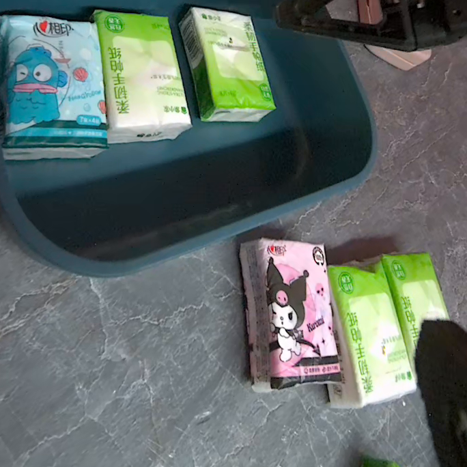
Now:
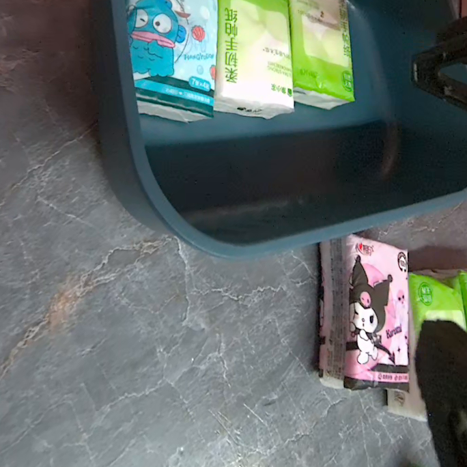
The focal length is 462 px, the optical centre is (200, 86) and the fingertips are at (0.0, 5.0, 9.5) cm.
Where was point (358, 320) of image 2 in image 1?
[277, 319]
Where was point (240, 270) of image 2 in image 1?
[158, 294]
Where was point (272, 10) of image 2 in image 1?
[155, 40]
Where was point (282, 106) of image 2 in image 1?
[180, 124]
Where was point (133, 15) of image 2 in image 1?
[13, 70]
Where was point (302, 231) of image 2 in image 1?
[195, 236]
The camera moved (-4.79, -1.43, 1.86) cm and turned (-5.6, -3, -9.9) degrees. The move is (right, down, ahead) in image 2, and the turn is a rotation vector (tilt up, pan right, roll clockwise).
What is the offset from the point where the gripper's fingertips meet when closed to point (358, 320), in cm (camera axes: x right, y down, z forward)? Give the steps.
In image 1: (277, 319)
Lens distortion: small
Corrected for the turn = (277, 319) rotated by (5.6, 3, 9.9) degrees = (262, 278)
Parallax in x = 262 − 358 = -96 px
Pixels from centre = 262 − 200 = 62 px
Depth = (focal length × move right − pixels from centre × move ahead) / parallax = (462 × (-4.79) − 62 × 1.86) / (-96) = (-2212.98 − 115.32) / (-96) = -2328.3 / (-96) = 24.3 cm
Right of the camera ≈ 8.3 cm
Down from the camera ≈ 11.5 cm
Offset = (right, down, depth) − fingertips = (8.3, 11.5, 24.3) − (0.0, 5.0, 9.5) = (8.3, 6.5, 14.8) cm
Is that point where the fingertips would close? no
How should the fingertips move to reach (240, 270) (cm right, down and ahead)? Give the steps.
In image 1: (158, 294)
Lens distortion: small
Corrected for the turn = (158, 294) rotated by (5.6, 3, 9.9) degrees = (153, 233)
Parallax in x = 153 − 240 = -87 px
Pixels from centre = 153 − 200 = -47 px
Depth = (focal length × move right − pixels from centre × move ahead) / parallax = (462 × (-4.79) − (-47) × 1.86) / (-87) = (-2212.98 − (-87.42)) / (-87) = -2125.56 / (-87) = 24.4 cm
Right of the camera ≈ 2.1 cm
Down from the camera ≈ 9.1 cm
Offset = (right, down, depth) − fingertips = (2.1, 9.1, 24.4) − (0.0, 5.0, 9.5) = (2.1, 4.1, 14.9) cm
Is that point where the fingertips would close? no
